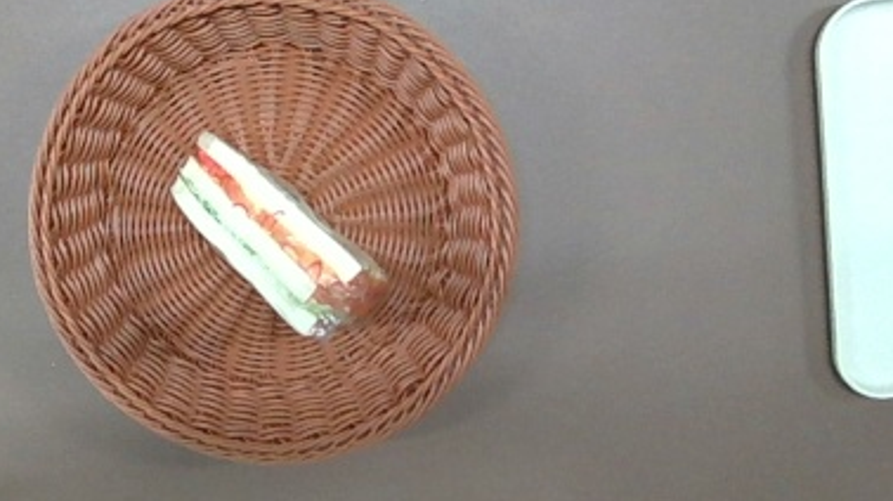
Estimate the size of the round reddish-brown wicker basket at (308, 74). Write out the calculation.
Physical span ≈ 29.1 cm
Edge pixels: (101, 47), (445, 391)
Span in pixels = √((445 - 101)² + (391 - 47)²) = 486 px
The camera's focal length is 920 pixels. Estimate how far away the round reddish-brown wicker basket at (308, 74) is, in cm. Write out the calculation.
Distance = focal length · physical span / span in pixels = 920 · 29.1 / 486 = 55.1 cm
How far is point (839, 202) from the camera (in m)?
0.60
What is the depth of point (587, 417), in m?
0.62
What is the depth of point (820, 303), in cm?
61.1
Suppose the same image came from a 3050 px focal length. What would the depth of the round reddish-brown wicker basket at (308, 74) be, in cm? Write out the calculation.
Distance = focal length · physical span / span in pixels = 3050 · 29.1 / 486 = 182.6 cm
